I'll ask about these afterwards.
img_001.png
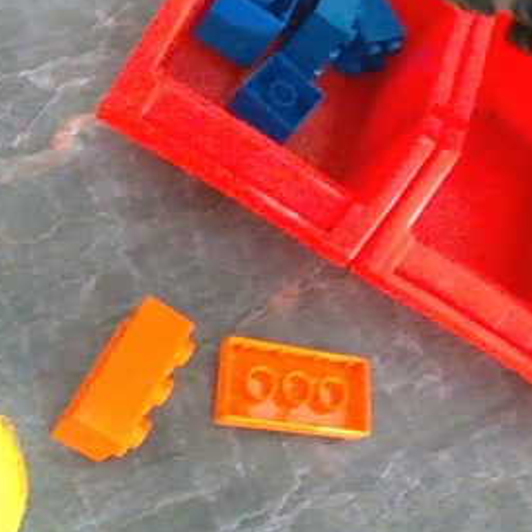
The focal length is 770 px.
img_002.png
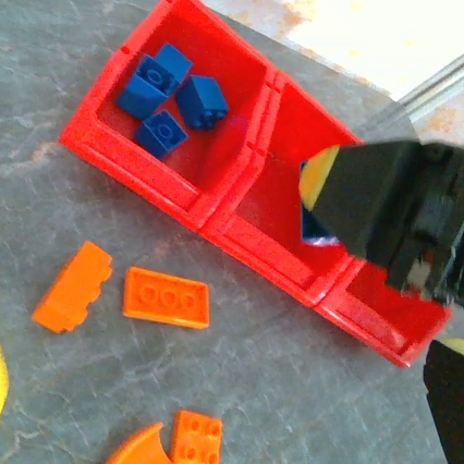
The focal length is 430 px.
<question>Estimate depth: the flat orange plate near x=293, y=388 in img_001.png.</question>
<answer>approx. 309 mm</answer>
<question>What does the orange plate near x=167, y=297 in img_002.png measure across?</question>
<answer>approx. 35 mm</answer>
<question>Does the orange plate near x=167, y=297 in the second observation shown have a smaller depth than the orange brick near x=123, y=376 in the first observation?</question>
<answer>nope</answer>
